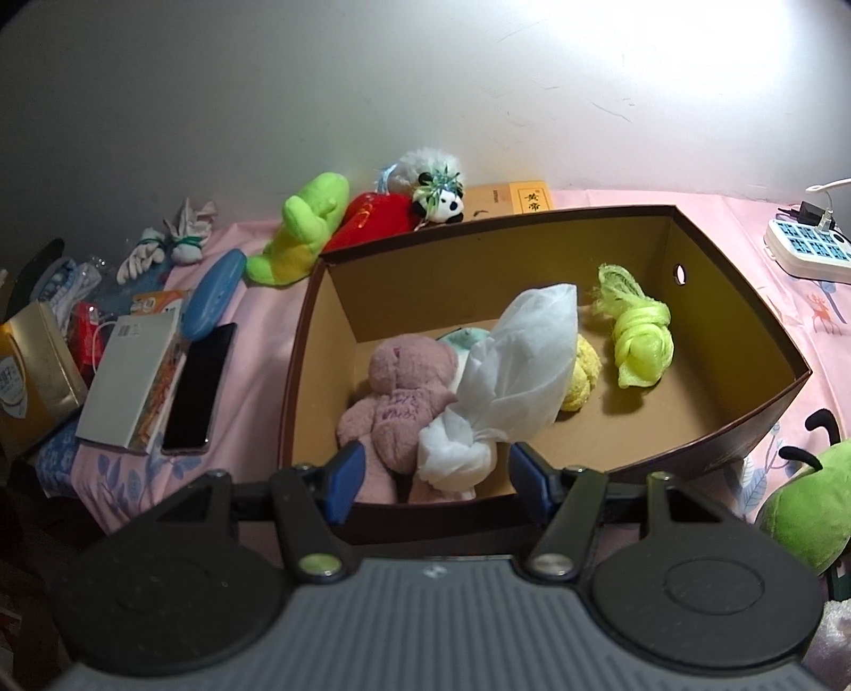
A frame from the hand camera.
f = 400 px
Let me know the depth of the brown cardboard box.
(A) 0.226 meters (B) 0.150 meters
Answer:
A
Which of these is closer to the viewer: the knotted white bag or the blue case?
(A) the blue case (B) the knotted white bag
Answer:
B
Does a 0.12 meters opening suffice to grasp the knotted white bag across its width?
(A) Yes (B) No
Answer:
A
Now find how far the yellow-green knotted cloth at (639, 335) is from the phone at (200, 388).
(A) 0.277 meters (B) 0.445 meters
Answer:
B
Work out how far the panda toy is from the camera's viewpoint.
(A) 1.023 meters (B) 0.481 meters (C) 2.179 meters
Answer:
B
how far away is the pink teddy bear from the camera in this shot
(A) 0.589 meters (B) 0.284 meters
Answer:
B
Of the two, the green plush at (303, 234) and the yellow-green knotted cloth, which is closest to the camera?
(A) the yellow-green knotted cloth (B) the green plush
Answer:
A
